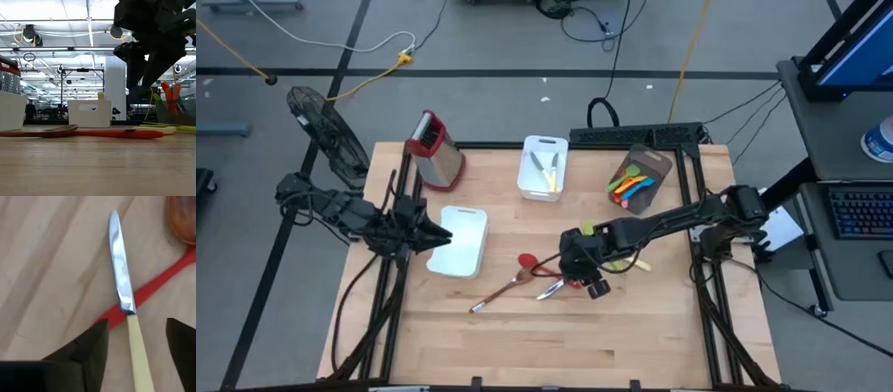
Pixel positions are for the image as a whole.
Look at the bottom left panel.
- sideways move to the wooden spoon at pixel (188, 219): 2.3 inches to the right
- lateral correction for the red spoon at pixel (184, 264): right
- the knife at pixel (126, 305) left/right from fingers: 0.2 inches to the left
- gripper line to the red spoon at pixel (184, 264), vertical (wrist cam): 0.8 inches up
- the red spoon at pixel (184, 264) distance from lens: 7.4 inches
